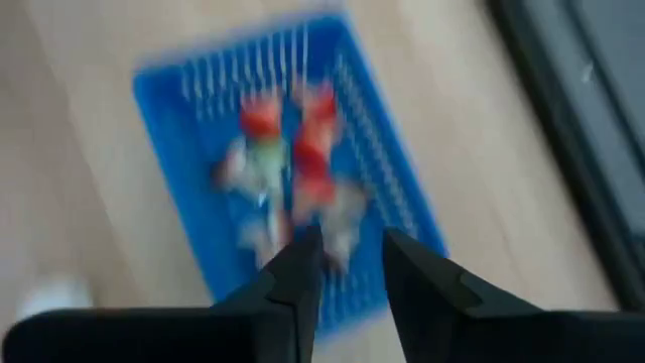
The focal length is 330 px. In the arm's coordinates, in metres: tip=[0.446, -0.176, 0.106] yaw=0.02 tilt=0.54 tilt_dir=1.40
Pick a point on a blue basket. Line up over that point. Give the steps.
Blue basket: pixel (191, 89)
Spot straight below the gripper: (322, 239)
Offset right in the picture ~ -0.075 m
Offset up in the picture ~ 0.081 m
Picture right, in the arm's axes = (cos(yaw), sin(yaw)) = (cos(0.02), sin(0.02)) = (1.000, 0.020)
Picture up, in the arm's axes = (-sin(yaw), cos(yaw)) = (-0.020, 1.000)
Move = offset right * picture right + offset up * picture up = -0.075 * (1.000, 0.020) + 0.081 * (-0.020, 1.000) = (-0.077, 0.080) m
New position = tip + move = (0.446, -0.176) + (-0.077, 0.080) = (0.369, -0.096) m
Length of the move = sqrt((-0.077)**2 + 0.080**2) = 0.111 m
Already lined up (within 0.02 m)? 0.111 >= 0.02, so no
